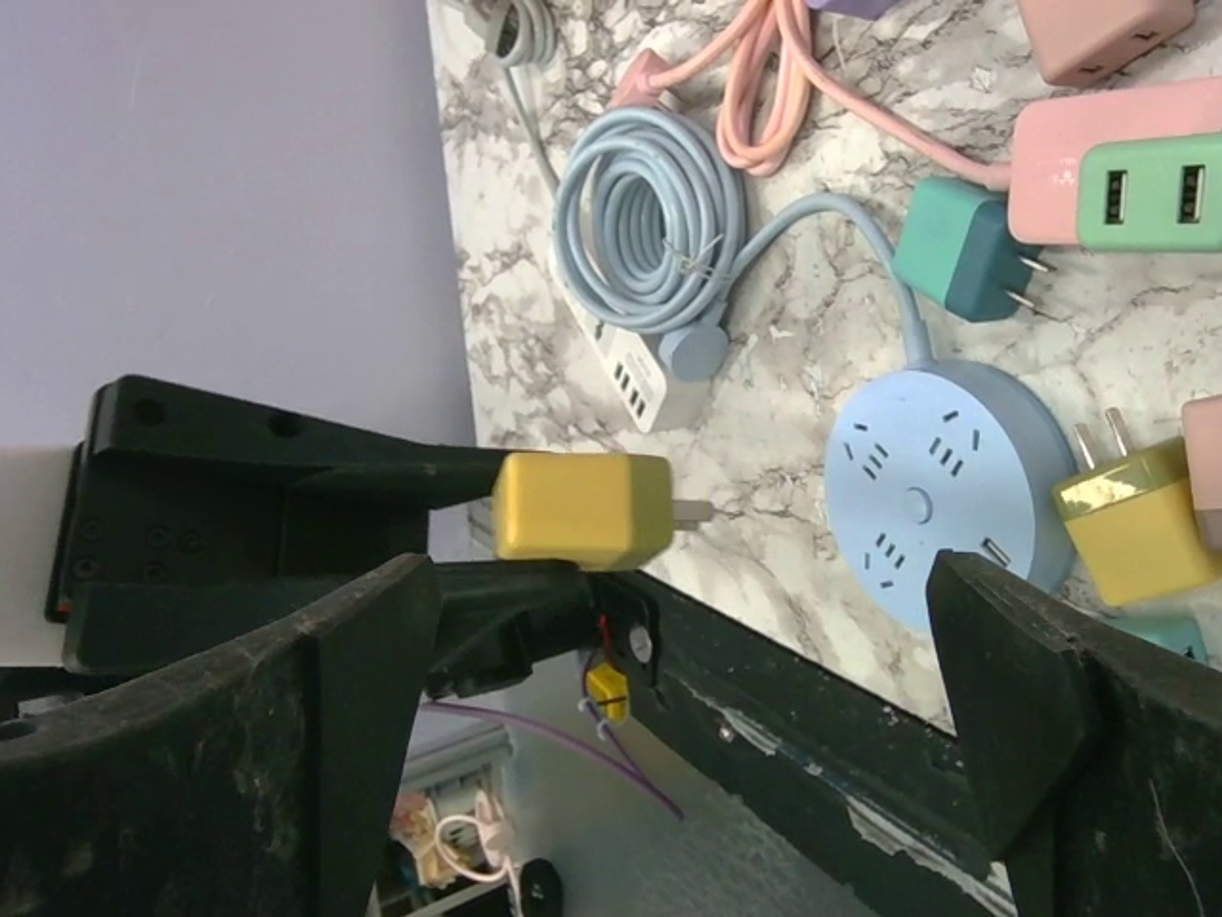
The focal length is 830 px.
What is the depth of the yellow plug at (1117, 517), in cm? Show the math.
True size ≈ 4.1 cm
Edge pixels: (1072, 540), (1188, 482)
Size in the image = √((1188 − 1072)² + (540 − 482)²) = 130 px
Distance from the camera = focal length × true size / size in the image = 830 × 4.1 / 130 = 26.2 cm
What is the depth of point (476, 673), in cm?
57.2
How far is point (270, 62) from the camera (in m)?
0.72
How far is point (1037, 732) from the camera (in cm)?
10.1
